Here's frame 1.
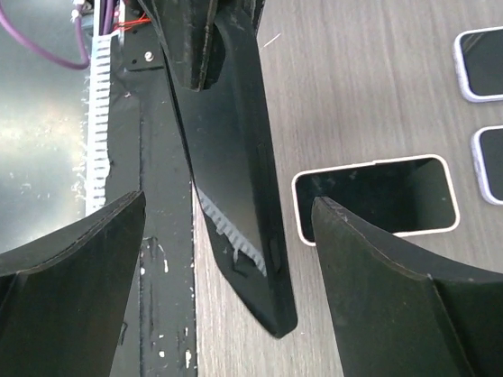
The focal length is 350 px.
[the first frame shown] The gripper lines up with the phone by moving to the right.
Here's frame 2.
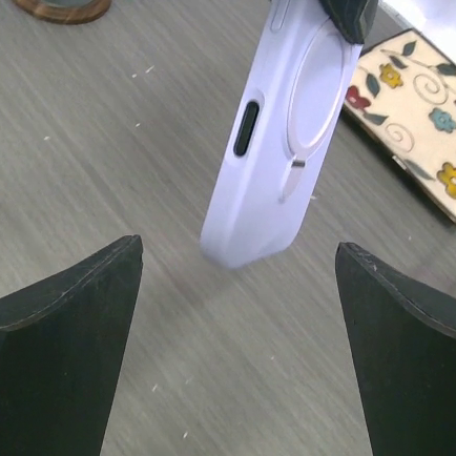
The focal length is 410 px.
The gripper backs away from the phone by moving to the left.
